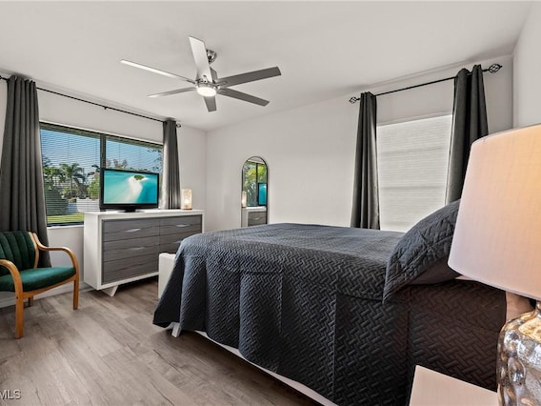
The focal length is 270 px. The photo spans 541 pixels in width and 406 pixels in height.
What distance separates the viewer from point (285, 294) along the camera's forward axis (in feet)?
5.12

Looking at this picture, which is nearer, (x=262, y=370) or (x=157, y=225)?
(x=262, y=370)

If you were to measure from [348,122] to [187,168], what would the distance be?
9.36 feet

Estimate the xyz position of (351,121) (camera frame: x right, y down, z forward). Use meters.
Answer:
(1.04, -1.04, 3.49)

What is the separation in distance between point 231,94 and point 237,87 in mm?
755

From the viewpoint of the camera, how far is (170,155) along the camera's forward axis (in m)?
4.35

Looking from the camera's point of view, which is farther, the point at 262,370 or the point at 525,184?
the point at 262,370

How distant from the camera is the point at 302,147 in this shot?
3.93 metres

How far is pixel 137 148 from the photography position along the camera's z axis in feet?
13.4

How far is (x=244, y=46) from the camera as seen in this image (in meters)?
2.30

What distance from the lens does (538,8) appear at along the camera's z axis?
1.80 metres

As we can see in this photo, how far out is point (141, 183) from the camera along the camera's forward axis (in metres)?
3.86

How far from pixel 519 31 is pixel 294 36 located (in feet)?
5.80

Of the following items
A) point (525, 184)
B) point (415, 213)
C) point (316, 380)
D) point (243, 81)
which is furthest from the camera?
point (415, 213)

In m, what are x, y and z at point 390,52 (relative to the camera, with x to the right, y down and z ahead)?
(1.08, -1.35, 2.47)

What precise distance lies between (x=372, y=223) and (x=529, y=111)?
160 centimetres

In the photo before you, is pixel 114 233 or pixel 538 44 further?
pixel 114 233

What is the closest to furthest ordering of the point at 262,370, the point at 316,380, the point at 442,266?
the point at 442,266, the point at 316,380, the point at 262,370

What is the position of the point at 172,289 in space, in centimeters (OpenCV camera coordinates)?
(-78, 69, 212)

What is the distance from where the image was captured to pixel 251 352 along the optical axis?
1625 mm

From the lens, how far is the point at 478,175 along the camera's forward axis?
0.54m

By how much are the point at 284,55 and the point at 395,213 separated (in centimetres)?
215

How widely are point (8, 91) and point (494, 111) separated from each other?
4972mm
